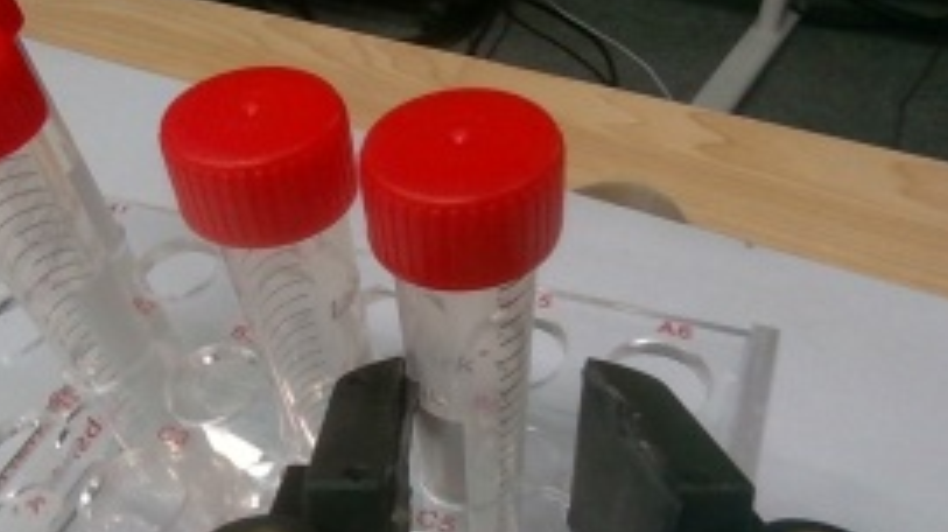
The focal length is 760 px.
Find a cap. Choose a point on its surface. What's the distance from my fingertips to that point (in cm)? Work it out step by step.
Where the fingertips would meet: at (478, 428), depth ~ 11.2 cm
Cap: at (257, 134), depth ~ 7.9 cm
Forward = object depth - fingertip depth = 7.9 - 11.2 = -3.3 cm
Right of the fingertips ~ -2.6 cm
Down from the fingertips ~ -3.2 cm
Total distance = sqrt(forward**2 + right**2 + down**2) = sqrt((-3.3)**2 + (-2.6)**2 + (-3.2)**2) = 5.3 cm
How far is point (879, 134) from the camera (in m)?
1.240
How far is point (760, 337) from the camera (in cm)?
12.5
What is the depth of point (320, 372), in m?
0.087
